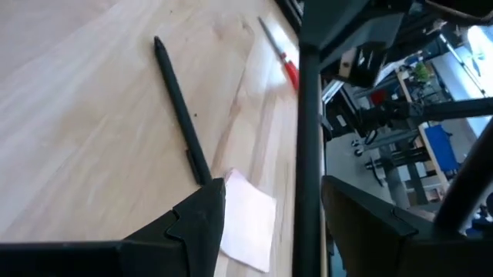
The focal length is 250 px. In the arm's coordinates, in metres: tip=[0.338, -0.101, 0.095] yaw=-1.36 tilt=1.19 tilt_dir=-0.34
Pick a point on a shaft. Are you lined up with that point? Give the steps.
Shaft: at (308, 115)
Going straight down, the gripper lands at: (144, 220)
Gap right in the image ≈ -0.011 m, ignoring height (the point only appears right of the landing spot because of the viewpoint)
Gap up in the image ≈ 0.020 m
Image right, in the arm's axes = (cos(yaw), sin(yaw)) = (cos(-1.36), sin(-1.36)) = (0.209, -0.978)
Image up, in the arm's axes = (-sin(yaw), cos(yaw)) = (0.978, 0.209)
Move = gap right * image right + gap up * image up = -0.011 * (0.209, -0.978) + 0.020 * (0.978, 0.209) = (0.017, 0.015) m
New position = tip + move = (0.338, -0.101) + (0.017, 0.015) = (0.355, -0.086) m
Length of the move = sqrt(0.017^2 + 0.015^2) = 0.023 m
Lined up (within 0.02 m)? 0.023 >= 0.02, so no
